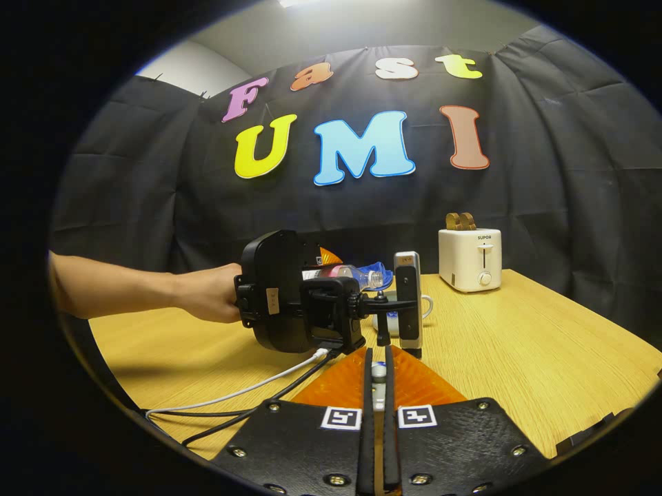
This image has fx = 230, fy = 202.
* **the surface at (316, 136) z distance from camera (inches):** 29
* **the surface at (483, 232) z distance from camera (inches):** 16
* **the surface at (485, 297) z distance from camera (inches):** 15
